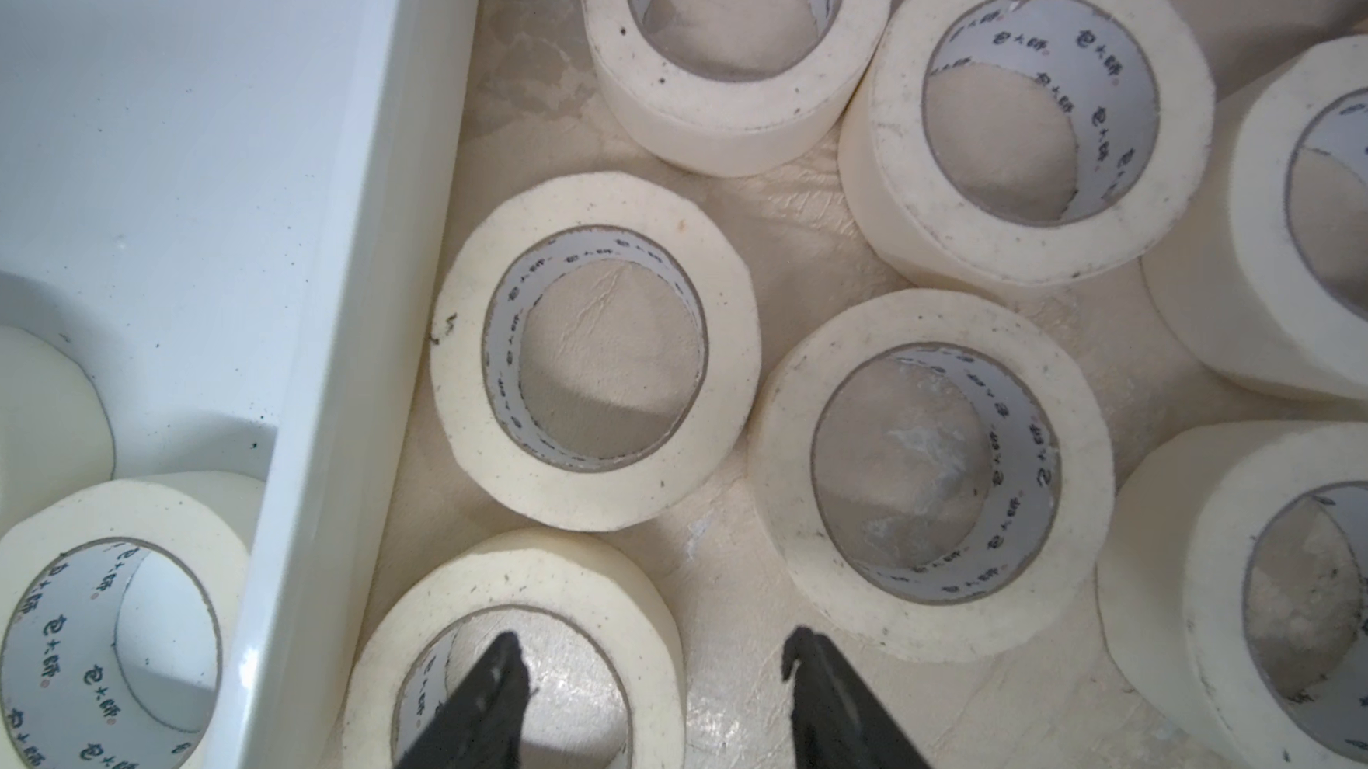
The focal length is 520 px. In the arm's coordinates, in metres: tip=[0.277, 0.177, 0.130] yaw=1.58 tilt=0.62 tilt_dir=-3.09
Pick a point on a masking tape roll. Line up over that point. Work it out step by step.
Masking tape roll: at (1246, 722)
Spot straight below the gripper: (672, 553)
Error right in the picture ≈ 0.180 m
Error up in the picture ≈ -0.040 m
Picture right, in the arm's axes = (cos(yaw), sin(yaw)) = (cos(1.58), sin(1.58)) = (-0.009, 1.000)
Picture up, in the arm's axes = (-sin(yaw), cos(yaw)) = (-1.000, -0.009)
Move = error right · picture right + error up · picture up = 0.180 · (-0.009, 1.000) + (-0.040) · (-1.000, -0.009) = (0.038, 0.180) m
New position = tip + move = (0.277, 0.177) + (0.038, 0.180) = (0.315, 0.357) m
Distance to move = √(0.038² + 0.180²) = 0.184 m
Lined up before moving (within 0.02 m)? 0.184 ≥ 0.02, so no
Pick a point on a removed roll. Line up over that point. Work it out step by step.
Removed roll: at (1054, 14)
Spot straight below the gripper: (672, 553)
Error right in the picture ≈ 0.141 m
Error up in the picture ≈ 0.187 m
Picture right, in the arm's axes = (cos(yaw), sin(yaw)) = (cos(1.58), sin(1.58)) = (-0.009, 1.000)
Picture up, in the arm's axes = (-sin(yaw), cos(yaw)) = (-1.000, -0.009)
Move = error right · picture right + error up · picture up = 0.141 · (-0.009, 1.000) + 0.187 · (-1.000, -0.009) = (-0.188, 0.139) m
New position = tip + move = (0.277, 0.177) + (-0.188, 0.139) = (0.089, 0.316) m
Distance to move = √((-0.188)² + 0.139²) = 0.234 m
Lined up before moving (within 0.02 m)? 0.234 ≥ 0.02, so no
